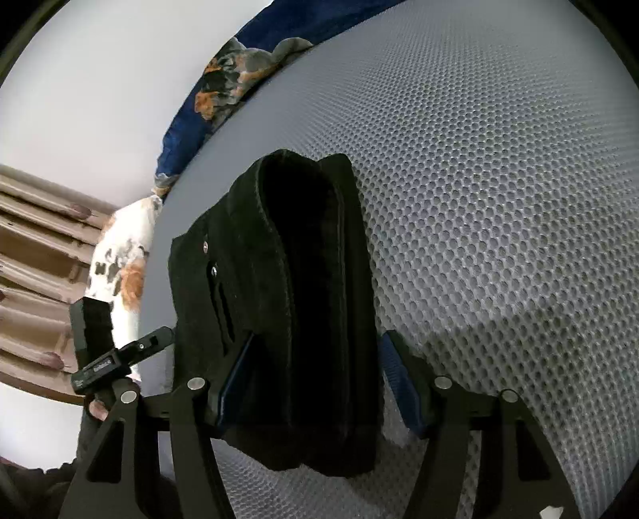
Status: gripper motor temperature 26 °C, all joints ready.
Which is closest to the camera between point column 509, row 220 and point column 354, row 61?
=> Between point column 509, row 220 and point column 354, row 61, the one more in the foreground is point column 509, row 220.
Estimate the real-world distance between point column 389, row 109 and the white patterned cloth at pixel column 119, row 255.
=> Taking depth into account, point column 389, row 109 and the white patterned cloth at pixel column 119, row 255 are 873 millimeters apart.
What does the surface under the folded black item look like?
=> It is a grey surface with a textured, mesh-like pattern of small dimples.
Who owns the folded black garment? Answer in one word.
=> Unknown
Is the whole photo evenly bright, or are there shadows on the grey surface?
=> There are soft shadows on the grey surface, mainly towards the right and bottom.
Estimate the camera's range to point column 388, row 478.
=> Looking through the camera, point column 388, row 478 is about 88 millimeters away.
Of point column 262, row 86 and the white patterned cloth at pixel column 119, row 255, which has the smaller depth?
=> Comparing point column 262, row 86 and the white patterned cloth at pixel column 119, row 255, the smaller distance from the camera belongs to point column 262, row 86.
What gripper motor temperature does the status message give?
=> The status message gives a gripper motor temperature of 26 °C.
